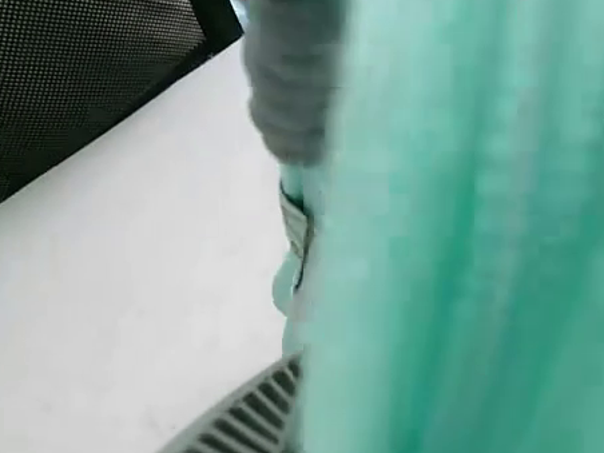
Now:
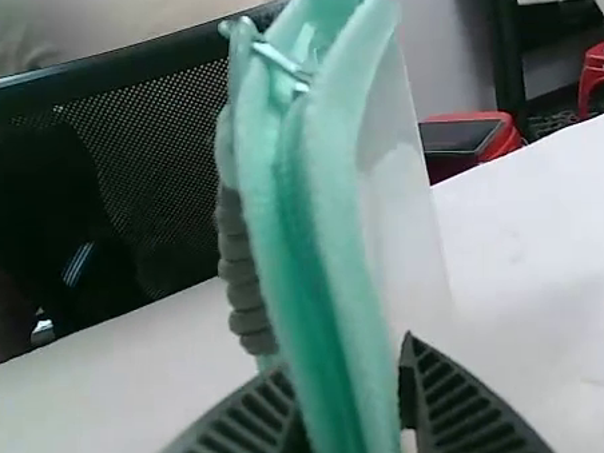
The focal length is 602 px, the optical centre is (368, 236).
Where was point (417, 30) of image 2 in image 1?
out of view
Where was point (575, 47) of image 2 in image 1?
out of view
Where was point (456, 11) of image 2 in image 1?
out of view
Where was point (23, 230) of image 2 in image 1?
out of view
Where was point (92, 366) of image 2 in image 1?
out of view
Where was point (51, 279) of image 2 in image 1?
out of view
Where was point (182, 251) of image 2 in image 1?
out of view
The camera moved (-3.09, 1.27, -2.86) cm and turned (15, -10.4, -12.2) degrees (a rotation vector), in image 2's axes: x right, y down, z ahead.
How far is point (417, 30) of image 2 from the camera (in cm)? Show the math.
In image 1: out of view, so can't triangulate
Depth by eye ~ 228.3 cm
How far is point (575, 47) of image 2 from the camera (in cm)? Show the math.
In image 1: out of view, so can't triangulate
Depth by eye ~ 232.8 cm
